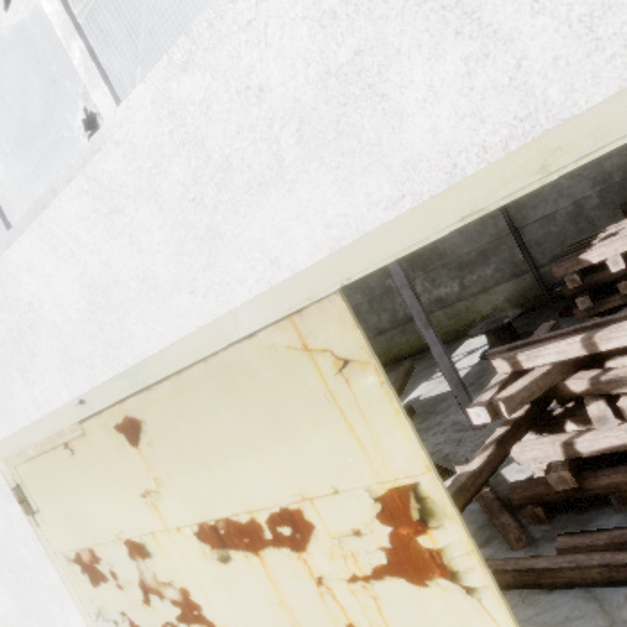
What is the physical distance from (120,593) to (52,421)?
110 centimetres

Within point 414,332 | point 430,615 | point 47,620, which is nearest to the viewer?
point 430,615

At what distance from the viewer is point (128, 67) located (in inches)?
366

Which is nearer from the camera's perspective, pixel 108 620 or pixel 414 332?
pixel 108 620

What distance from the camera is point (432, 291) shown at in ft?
63.4

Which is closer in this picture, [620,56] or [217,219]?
[620,56]

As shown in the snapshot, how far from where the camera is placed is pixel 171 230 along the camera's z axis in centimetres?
223

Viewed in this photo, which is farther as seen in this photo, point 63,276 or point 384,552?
point 63,276

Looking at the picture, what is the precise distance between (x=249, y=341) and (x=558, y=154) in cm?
121

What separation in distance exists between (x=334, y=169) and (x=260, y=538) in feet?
5.28

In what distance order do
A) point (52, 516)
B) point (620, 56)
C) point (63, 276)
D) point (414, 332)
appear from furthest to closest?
point (414, 332)
point (52, 516)
point (63, 276)
point (620, 56)

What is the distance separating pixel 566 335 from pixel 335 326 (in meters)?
6.15

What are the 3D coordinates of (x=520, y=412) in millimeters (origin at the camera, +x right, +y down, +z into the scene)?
(2746, 1335, 7772)

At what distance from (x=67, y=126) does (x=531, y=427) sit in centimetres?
901

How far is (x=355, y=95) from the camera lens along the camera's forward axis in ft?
5.54

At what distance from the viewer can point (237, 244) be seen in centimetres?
208

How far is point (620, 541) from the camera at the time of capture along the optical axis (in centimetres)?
583

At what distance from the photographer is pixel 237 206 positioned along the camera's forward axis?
80.0 inches

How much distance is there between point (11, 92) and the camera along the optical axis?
5951 mm

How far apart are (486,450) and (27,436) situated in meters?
5.77

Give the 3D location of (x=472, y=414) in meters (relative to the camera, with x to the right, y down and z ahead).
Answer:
(1.95, 1.26, 7.20)

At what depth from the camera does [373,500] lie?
6.84 feet

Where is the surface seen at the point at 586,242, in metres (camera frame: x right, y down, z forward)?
(5.64, -1.46, 12.17)
